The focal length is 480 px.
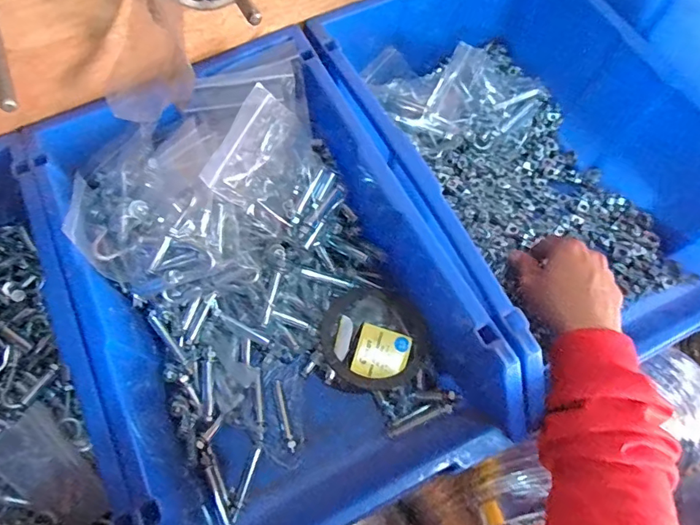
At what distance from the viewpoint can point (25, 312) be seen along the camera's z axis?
479 millimetres

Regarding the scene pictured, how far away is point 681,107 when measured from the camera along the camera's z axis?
1.665ft

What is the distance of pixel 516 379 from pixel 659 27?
0.393 meters

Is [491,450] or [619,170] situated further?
[619,170]

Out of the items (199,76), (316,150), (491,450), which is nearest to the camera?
(491,450)

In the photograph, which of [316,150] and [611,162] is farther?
[611,162]

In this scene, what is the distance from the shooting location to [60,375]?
0.447 meters

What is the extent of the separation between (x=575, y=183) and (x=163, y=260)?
1.622ft

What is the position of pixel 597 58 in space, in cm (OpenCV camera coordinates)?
(28.2, -23.5, 55.9)

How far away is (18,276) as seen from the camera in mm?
499

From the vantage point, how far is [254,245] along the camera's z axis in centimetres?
47.1

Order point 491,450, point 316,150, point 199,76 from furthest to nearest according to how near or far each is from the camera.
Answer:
1. point 316,150
2. point 199,76
3. point 491,450

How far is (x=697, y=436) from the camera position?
1.873 ft

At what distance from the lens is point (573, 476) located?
14.81 inches

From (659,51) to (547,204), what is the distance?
188mm

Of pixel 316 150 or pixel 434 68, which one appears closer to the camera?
pixel 316 150

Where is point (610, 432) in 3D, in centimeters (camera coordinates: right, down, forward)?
(18.9, 12.4, 36.9)

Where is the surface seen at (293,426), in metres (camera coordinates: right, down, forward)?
(-0.060, 0.169, 0.496)

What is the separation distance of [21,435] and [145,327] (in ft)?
0.464

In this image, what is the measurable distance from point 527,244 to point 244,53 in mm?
372

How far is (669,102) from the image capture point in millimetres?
517

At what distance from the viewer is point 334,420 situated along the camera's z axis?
0.504 meters

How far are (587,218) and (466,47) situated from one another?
24.8 cm
